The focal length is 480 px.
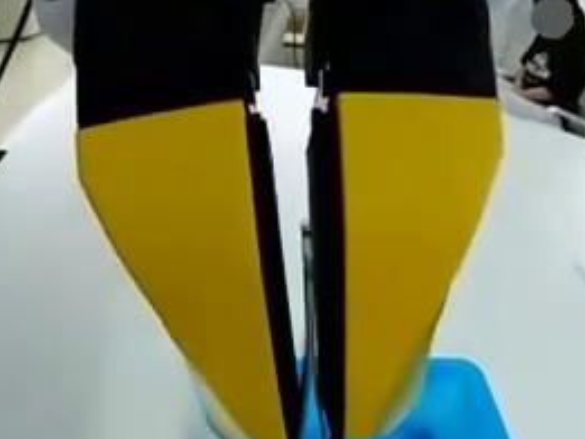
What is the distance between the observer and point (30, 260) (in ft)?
0.98

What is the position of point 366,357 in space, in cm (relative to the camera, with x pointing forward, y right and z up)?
(5.8, 0.9, -1.8)

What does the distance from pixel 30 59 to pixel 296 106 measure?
3.23 metres

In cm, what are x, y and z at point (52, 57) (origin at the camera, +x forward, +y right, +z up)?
(303.7, -173.6, 126.5)

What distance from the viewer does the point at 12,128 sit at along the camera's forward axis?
80.03 inches

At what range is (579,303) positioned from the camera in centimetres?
36.5

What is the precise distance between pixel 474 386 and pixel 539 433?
0.09 m

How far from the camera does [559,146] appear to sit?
742mm

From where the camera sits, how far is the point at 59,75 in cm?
269.7

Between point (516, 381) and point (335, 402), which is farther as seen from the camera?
point (516, 381)

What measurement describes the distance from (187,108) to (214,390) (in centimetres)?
3.6

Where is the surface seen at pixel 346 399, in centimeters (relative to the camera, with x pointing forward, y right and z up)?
(6.0, 0.7, -2.4)

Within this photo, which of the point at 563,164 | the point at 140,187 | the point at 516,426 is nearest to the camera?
the point at 140,187

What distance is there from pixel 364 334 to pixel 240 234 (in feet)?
0.07

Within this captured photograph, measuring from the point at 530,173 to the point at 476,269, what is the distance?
0.29 meters

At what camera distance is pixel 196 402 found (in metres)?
0.23

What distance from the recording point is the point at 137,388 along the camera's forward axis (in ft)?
0.76

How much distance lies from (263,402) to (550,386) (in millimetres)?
297

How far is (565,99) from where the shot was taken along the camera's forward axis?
190.7cm

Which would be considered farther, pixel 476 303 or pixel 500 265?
pixel 500 265

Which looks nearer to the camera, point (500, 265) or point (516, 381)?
point (516, 381)

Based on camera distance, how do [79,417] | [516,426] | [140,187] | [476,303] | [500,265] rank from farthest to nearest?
[500,265] > [476,303] > [516,426] > [79,417] > [140,187]

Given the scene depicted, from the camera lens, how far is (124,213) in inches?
2.12
